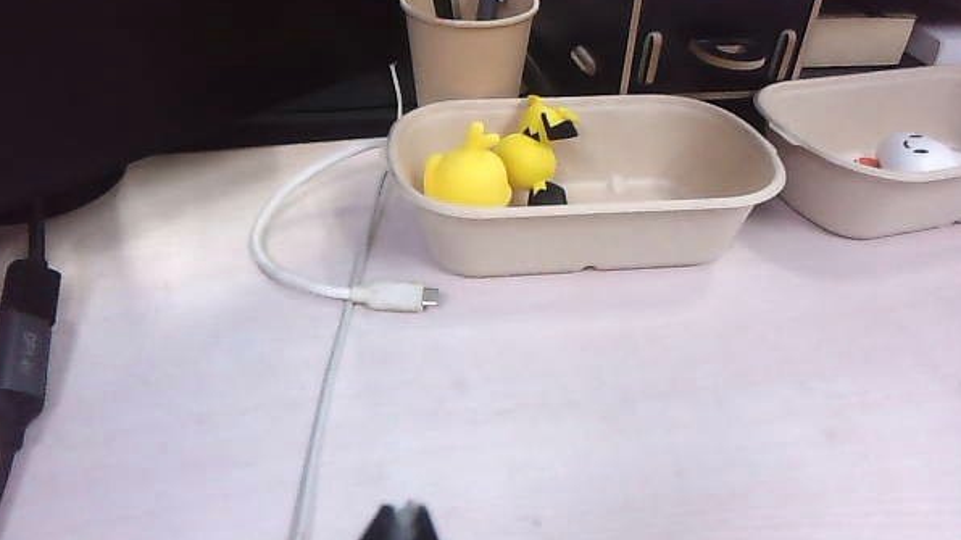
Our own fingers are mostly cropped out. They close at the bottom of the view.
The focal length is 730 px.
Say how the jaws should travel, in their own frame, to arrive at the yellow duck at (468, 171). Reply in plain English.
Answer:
The fingertips will meet the yellow duck at (468, 171) after a gripper-frame move of 0.3 centimetres to the right, 5.5 centimetres down and 23.9 centimetres forward.
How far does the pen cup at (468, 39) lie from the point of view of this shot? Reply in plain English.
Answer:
The pen cup at (468, 39) has a depth from the camera of 36.9 centimetres.
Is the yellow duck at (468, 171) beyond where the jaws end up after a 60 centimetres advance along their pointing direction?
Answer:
no
